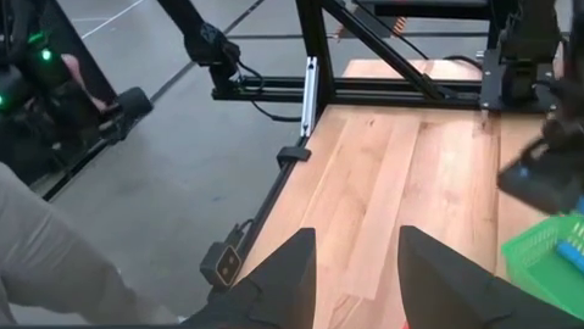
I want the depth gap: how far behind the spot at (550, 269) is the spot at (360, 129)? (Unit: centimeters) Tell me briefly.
Depth difference is 28.8 centimeters.
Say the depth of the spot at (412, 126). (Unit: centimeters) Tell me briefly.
The spot at (412, 126) sits about 71.3 centimeters away.
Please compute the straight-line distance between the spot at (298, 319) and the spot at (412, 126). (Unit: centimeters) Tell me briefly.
~68.9 centimeters
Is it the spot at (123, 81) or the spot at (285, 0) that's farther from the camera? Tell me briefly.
The spot at (285, 0) is more distant.
